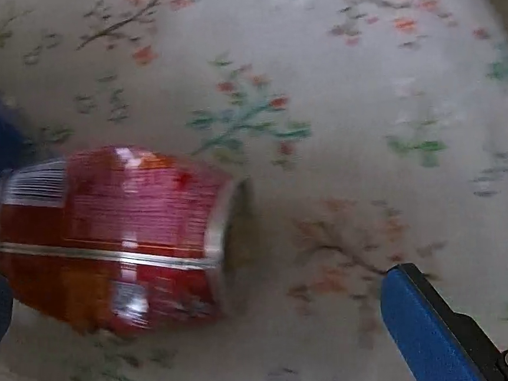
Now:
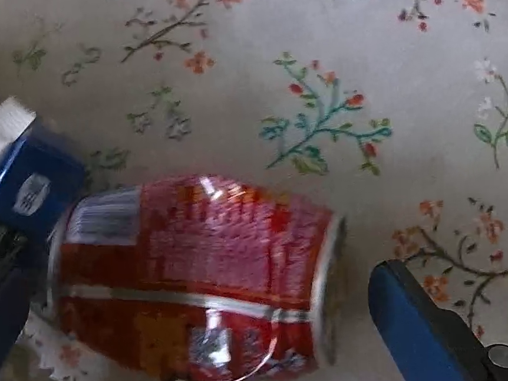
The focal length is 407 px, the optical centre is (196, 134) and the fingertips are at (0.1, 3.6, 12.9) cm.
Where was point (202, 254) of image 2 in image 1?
[119, 215]
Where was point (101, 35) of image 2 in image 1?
[62, 23]
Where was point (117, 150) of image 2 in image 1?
[62, 127]
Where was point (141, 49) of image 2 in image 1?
[95, 39]
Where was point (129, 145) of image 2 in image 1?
[73, 124]
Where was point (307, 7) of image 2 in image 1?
[249, 15]
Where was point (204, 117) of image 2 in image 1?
[142, 104]
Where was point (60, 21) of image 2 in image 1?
[28, 7]
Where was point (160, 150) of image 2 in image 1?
[99, 130]
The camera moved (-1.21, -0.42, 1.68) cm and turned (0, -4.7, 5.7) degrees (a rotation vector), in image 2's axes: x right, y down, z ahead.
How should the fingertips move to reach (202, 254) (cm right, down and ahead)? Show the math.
In image 1: (119, 215)
Lens distortion: too large to triangulate
Estimated depth ≈ 10.0 cm
Right of the camera = (x - centre x) · depth / focal length = (202 - 196) · 10.0 / 407 = 0.1 cm
Down from the camera = (y - centre y) · depth / focal length = (254 - 134) · 10.0 / 407 = 2.9 cm
From the fingertips = (right, down, depth) - fingertips = (0.1, 2.9, 10.0) - (0.1, 3.6, 12.9) = (0.0, -0.7, -2.9) cm
Would closing now pinch that exact spot? maybe
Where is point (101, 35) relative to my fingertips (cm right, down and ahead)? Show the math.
In image 1: (62, 23)
Lens distortion: too large to triangulate
Estimated depth ≈ 16.5 cm
Right of the camera ≈ -4.0 cm
Down from the camera ≈ -4.2 cm
From the fingertips = (right, down, depth) - fingertips = (-4.0, -4.2, 16.5) - (0.1, 3.6, 12.9) = (-4.1, -7.8, 3.6) cm
Would closing now pinch that exact spot? no
